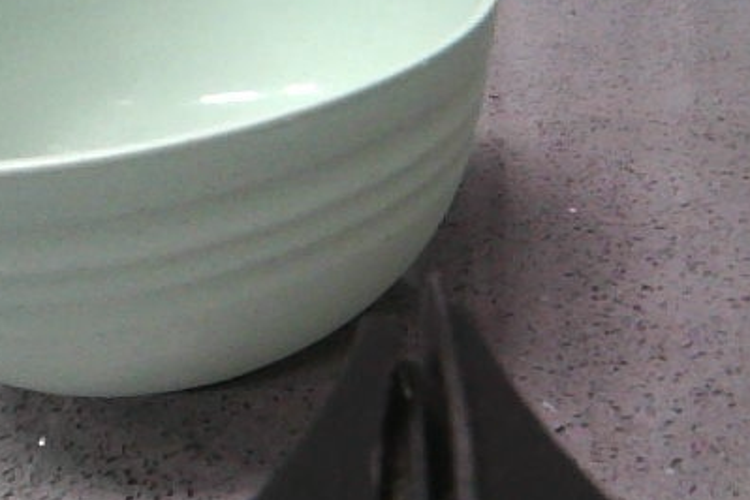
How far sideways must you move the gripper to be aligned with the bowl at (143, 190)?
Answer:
Approximately 5.2 cm to the left.
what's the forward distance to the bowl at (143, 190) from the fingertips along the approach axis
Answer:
Roughly 6.0 cm ahead of the tips.
